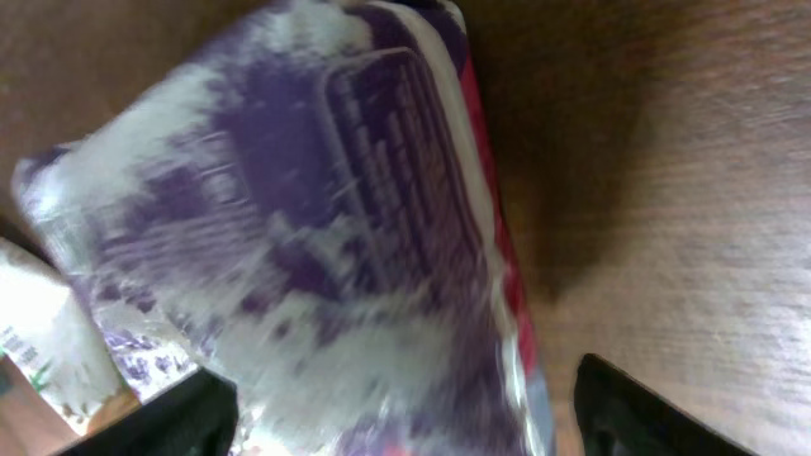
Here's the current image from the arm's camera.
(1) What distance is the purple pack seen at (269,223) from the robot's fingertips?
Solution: Distance from the claw tips to the purple pack seen at (269,223) is estimated at 4.8 cm.
